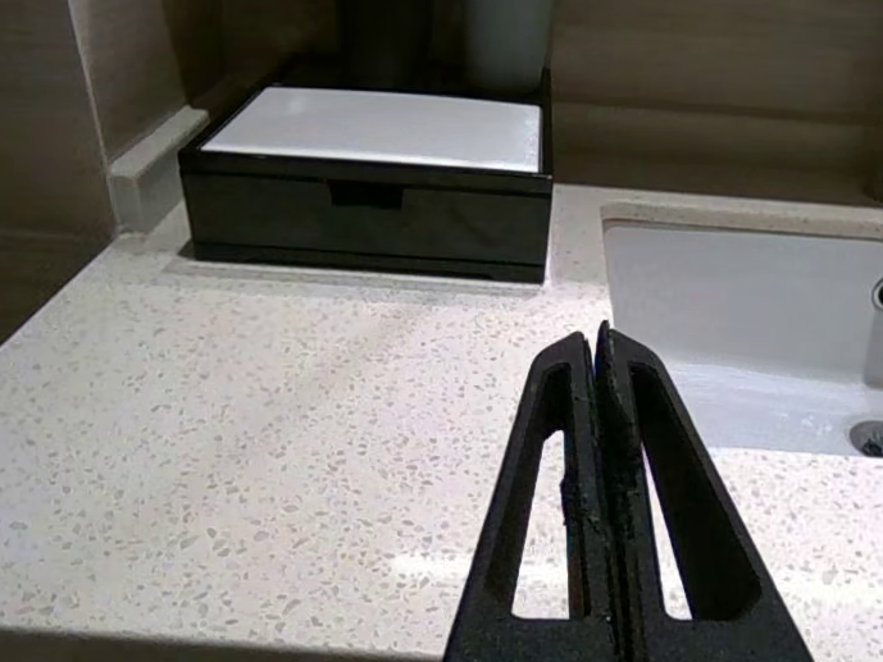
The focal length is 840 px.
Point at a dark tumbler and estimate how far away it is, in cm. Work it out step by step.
Pixel: (390, 0)
Endpoints: (337, 10), (432, 10)
Size in pixels = 432 − 337 = 95 px
Actual size ≈ 6.7 cm
Depth = focal length × actual size ÷ size in pixels = 840 × 6.7 ÷ 95 = 59.2 cm
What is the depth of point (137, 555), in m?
0.312
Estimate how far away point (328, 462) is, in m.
0.363
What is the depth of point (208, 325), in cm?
44.7
